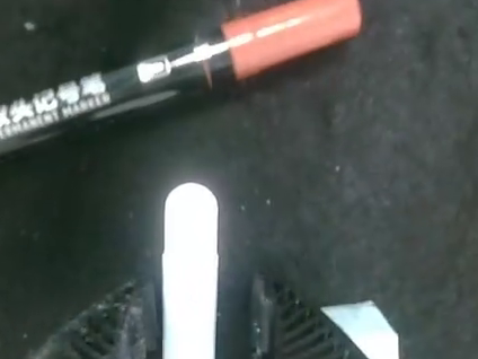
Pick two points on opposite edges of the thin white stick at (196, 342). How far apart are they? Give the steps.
True size ≈ 1.2 cm
Edge pixels: (163, 342), (215, 342)
Apparent size = 215 - 163 = 52 px
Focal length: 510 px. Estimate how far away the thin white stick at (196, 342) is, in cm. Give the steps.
Distance from the camera = focal length · true size / apparent size = 510 · 1.2 / 52 = 11.8 cm
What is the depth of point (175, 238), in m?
0.116
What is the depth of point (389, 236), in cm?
11.9
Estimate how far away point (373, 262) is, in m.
0.121
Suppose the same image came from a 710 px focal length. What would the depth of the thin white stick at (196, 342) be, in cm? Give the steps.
Distance from the camera = focal length · true size / apparent size = 710 · 1.2 / 52 = 16.4 cm
